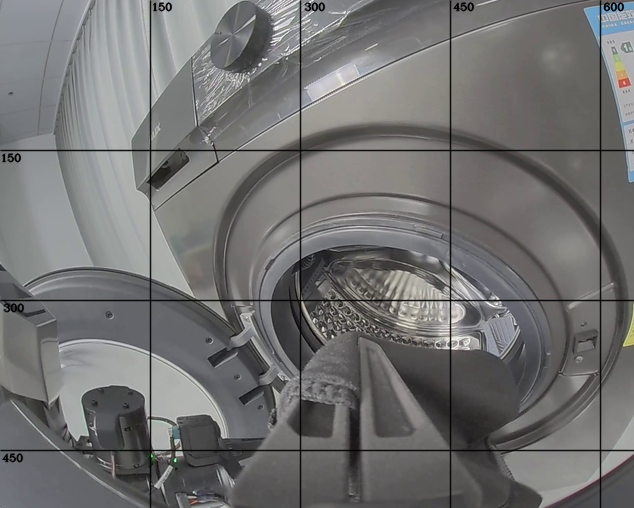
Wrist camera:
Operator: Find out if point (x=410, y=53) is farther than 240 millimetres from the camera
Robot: Nope
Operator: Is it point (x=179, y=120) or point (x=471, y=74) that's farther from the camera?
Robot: Point (x=179, y=120)
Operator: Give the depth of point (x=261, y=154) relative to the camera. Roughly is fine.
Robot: 201 millimetres
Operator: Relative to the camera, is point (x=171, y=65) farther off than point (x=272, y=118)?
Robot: Yep
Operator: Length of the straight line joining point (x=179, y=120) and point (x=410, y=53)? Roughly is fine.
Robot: 242 millimetres
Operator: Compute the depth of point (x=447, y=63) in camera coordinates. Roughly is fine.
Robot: 104 millimetres
